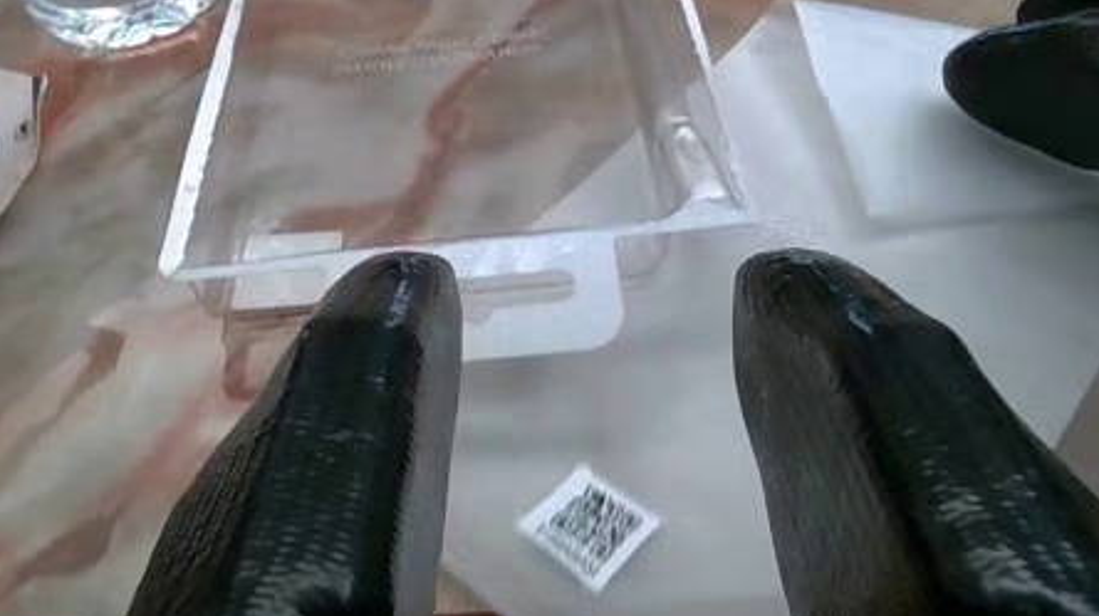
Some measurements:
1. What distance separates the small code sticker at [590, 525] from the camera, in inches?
~5.8 inches
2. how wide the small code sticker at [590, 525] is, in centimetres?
~1.5 centimetres
